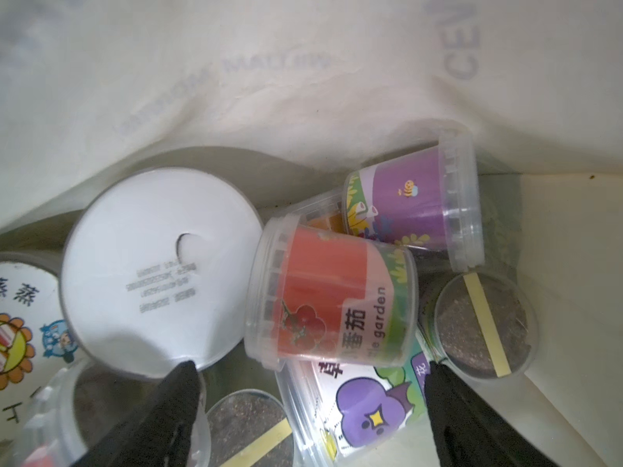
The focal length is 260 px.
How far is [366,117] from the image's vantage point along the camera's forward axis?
130mm

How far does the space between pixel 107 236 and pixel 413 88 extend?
5.51 inches

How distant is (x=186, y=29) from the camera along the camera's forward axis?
0.065 meters

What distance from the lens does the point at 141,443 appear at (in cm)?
6.7

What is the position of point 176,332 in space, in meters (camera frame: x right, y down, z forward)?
(-0.060, 0.041, 0.118)

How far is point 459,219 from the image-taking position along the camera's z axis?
125mm

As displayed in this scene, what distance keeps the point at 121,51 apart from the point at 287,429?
0.538 ft

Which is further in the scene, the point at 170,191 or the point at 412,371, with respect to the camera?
the point at 412,371

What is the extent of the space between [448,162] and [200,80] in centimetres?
10.7

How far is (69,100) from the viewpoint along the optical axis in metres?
0.067

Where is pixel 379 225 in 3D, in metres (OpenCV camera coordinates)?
(0.037, -0.004, 0.143)

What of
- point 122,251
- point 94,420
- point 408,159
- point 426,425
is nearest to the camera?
point 94,420

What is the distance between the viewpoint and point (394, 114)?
127mm

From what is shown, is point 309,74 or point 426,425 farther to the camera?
point 426,425

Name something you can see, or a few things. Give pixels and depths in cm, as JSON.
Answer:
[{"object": "red-labelled jar", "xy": [332, 291], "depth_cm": 11.2}]

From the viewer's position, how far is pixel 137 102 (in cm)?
7.8

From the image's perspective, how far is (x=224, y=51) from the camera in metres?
0.075

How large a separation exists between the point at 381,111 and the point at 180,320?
13.0cm
